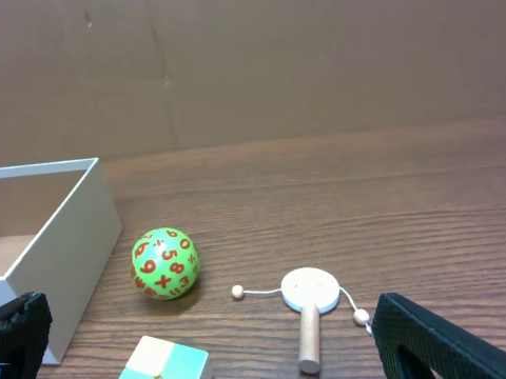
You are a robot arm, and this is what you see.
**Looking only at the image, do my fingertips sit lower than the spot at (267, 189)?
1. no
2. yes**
2

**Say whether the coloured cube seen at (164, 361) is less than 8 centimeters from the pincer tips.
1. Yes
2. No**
2

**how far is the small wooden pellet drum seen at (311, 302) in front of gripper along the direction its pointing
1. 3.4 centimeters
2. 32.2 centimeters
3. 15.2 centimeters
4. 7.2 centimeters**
3

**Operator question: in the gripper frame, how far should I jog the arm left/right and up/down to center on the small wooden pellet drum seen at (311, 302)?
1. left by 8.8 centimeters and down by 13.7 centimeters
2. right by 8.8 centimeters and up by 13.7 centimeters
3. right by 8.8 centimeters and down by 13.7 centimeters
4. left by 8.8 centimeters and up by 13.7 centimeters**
3

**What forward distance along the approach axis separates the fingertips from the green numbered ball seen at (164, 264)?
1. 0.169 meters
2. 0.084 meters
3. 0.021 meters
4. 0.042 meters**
1

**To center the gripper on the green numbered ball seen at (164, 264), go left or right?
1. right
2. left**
2

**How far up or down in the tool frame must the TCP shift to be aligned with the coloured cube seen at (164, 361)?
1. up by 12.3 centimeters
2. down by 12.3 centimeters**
2

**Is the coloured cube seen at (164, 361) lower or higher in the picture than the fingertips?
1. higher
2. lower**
2

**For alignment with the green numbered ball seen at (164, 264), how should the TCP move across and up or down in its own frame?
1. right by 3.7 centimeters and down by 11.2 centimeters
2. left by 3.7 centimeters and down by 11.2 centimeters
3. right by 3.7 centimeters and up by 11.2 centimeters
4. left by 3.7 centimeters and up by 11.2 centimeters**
2

